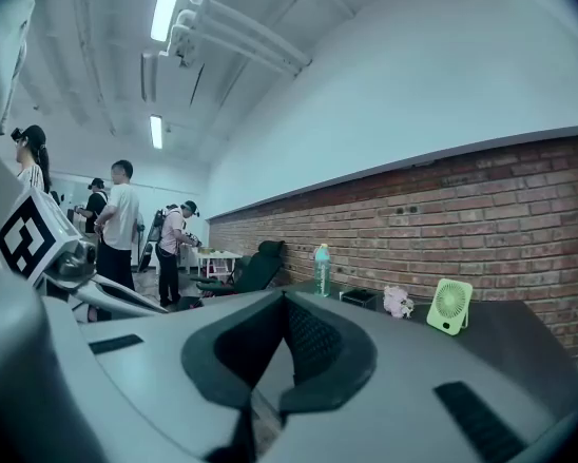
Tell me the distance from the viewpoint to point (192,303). Around 4.0 feet
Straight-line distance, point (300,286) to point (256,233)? Around 3.9 feet
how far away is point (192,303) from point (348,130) Around 5.9 feet
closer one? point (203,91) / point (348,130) Point (348,130)
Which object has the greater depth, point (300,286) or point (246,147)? Point (246,147)
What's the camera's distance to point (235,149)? Around 8.6 feet
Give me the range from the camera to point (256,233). Around 6.7 feet
